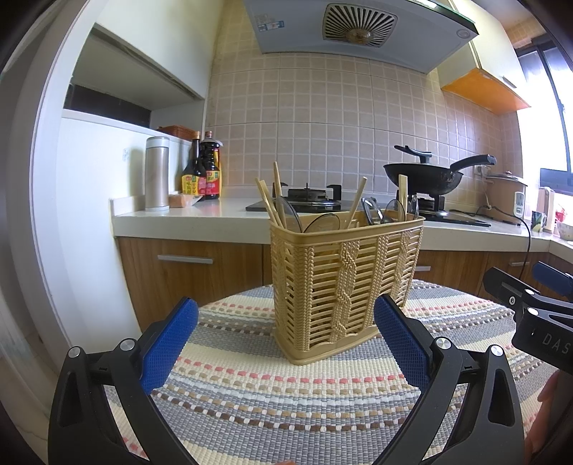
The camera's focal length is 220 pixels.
Which of these is closer to the viewer: the striped mat seen at [258, 393] or the spot at [138, 303]? Answer: the striped mat seen at [258, 393]
I want to know how far the spot at [469, 193] is from the camera. Answer: around 35.0 in
does the spot at [365, 338] exceed 7.2 in in distance from the camera Answer: yes
Which would the camera see as farther away: the spot at [398, 248] or the spot at [139, 163]? Answer: the spot at [139, 163]
what is distance between the striped mat seen at [258, 393] and the spot at [138, 303] Answer: around 20.0 in
How much distance separates the camera from the spot at [138, 353]? Answer: around 2.3 in
What's the range from the camera to the spot at [266, 299]? Answer: around 13.1 in
